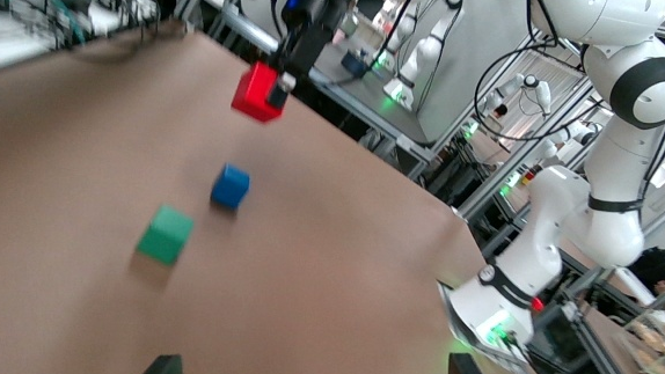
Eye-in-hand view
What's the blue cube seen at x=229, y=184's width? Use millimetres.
58 mm.
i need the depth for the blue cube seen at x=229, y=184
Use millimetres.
784 mm.
